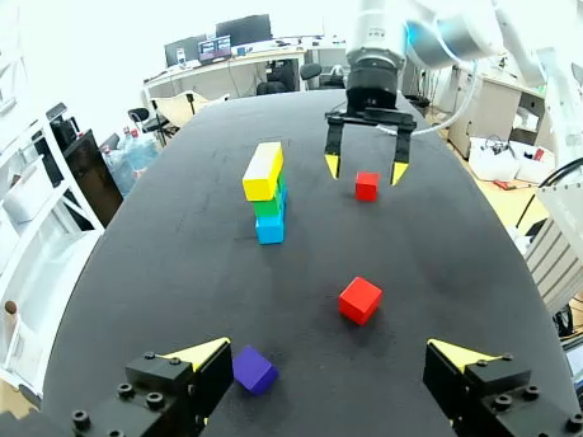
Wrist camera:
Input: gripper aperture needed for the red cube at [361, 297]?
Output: 3.6 cm
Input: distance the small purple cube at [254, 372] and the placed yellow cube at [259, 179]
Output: 19.8 cm
